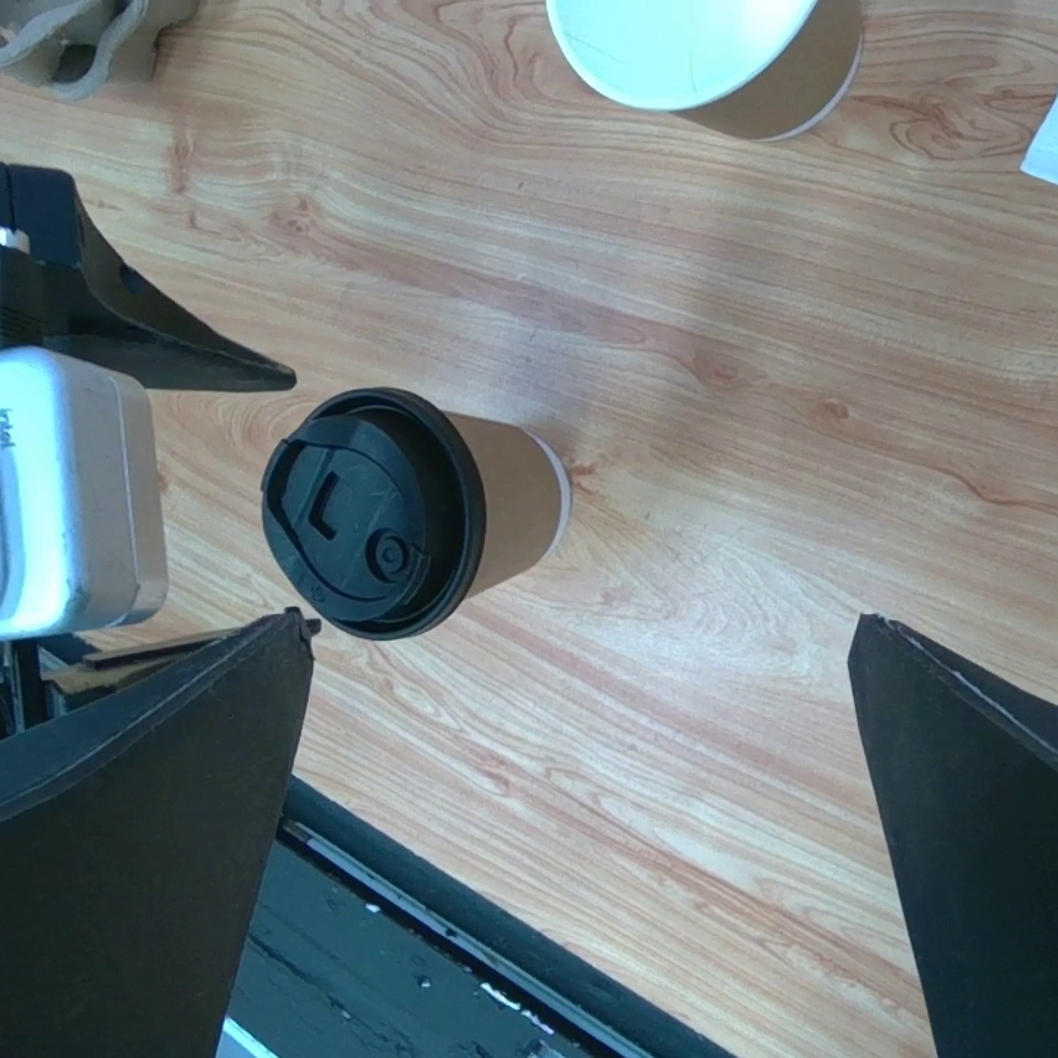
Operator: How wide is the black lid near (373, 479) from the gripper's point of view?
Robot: Somewhere near 0.079 metres.
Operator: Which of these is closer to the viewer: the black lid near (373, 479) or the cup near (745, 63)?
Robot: Pretty sure it's the cup.
